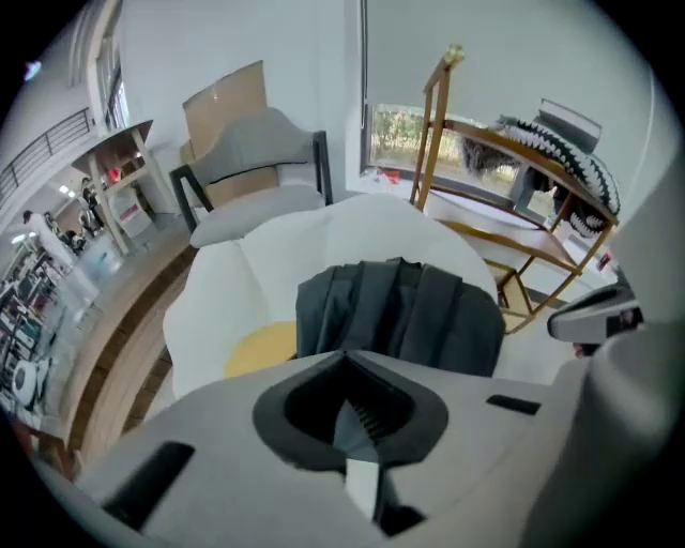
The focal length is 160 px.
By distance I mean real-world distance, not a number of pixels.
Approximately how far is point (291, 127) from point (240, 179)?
370mm

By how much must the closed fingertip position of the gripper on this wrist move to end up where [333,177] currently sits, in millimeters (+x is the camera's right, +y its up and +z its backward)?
(-53, 483, -543)

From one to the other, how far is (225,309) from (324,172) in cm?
53.9

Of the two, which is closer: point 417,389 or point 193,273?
point 417,389

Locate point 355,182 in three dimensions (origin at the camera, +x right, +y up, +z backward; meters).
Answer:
(0.060, 0.441, -0.716)

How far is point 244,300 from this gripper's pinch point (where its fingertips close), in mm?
400

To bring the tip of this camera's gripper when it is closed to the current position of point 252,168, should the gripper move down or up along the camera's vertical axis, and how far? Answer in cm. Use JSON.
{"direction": "up", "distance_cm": 50.5}

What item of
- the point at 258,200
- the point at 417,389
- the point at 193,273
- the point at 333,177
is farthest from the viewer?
the point at 333,177

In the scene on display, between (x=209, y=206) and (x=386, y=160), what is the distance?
93.9cm

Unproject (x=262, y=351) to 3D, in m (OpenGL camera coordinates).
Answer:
(-0.214, -0.207, -0.379)

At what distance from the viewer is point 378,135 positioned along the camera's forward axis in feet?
2.33

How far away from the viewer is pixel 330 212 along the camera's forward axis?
365mm

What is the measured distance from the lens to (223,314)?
373 mm

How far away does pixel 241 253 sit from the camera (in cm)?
38.5

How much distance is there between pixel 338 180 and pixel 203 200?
0.59 m

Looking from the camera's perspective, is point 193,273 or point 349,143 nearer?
point 193,273

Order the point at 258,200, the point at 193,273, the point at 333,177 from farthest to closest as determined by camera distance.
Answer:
the point at 333,177, the point at 258,200, the point at 193,273

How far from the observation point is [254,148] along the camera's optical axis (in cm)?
51.5

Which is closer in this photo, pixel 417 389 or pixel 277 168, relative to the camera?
pixel 417 389

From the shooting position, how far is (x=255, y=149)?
0.52 m

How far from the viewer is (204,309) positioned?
0.35m

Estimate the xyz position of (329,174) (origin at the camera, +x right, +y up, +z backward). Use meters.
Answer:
(-0.051, 0.353, -0.521)

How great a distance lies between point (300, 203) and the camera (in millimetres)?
496

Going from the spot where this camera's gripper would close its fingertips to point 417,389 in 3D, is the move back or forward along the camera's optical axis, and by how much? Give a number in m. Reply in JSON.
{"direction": "back", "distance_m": 0.049}

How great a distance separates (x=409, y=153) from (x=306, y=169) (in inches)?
22.25

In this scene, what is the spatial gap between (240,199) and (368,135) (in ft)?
2.33

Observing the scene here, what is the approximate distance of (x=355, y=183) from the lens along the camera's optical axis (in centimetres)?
71.3
